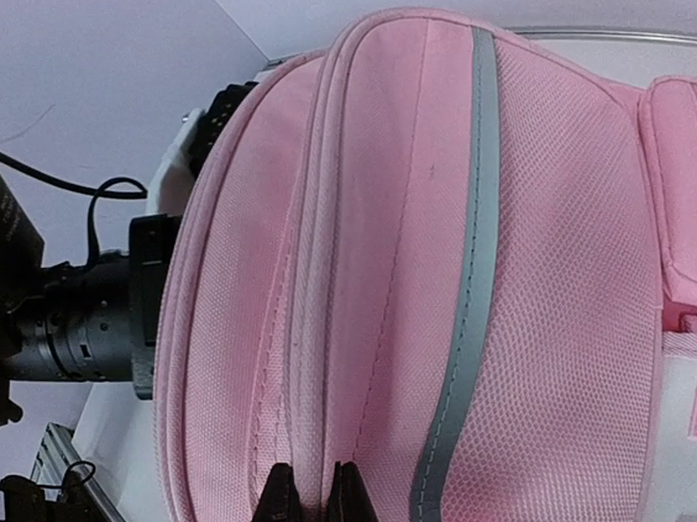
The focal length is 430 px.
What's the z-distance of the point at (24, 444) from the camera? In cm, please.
48.7 cm
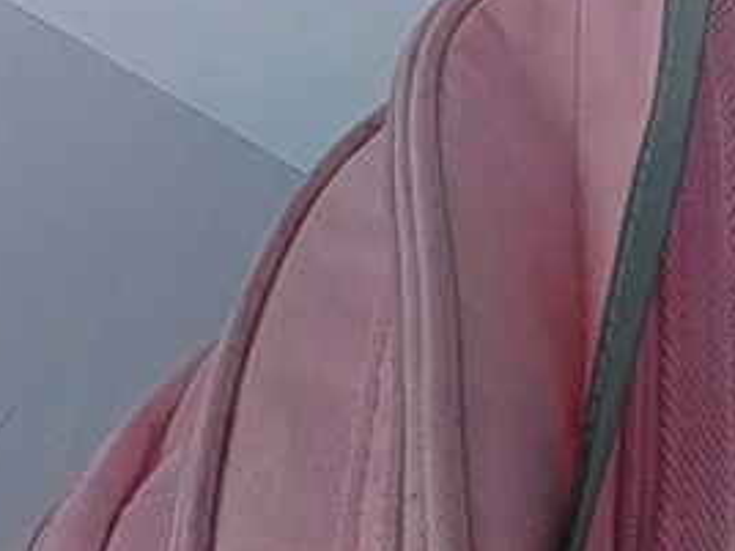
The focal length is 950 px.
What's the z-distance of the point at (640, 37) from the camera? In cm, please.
18.4 cm
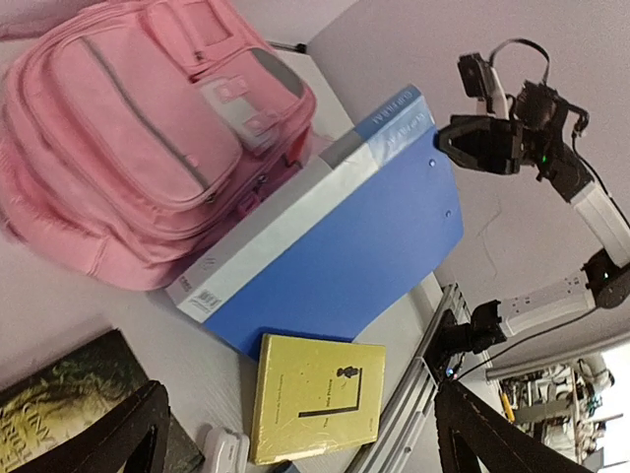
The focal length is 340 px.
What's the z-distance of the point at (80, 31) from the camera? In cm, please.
24.5 cm
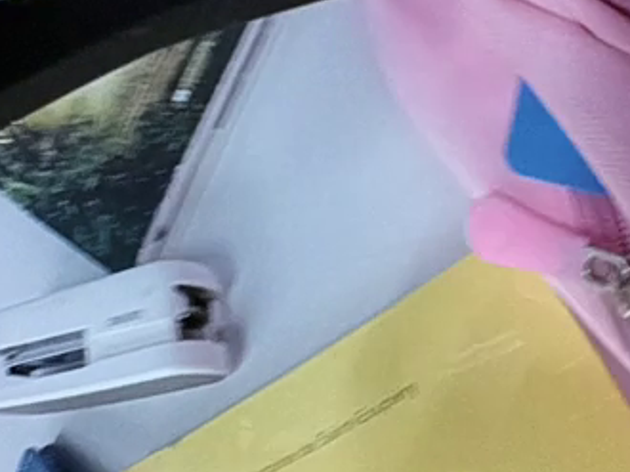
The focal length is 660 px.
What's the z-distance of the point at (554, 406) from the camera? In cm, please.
14.8 cm
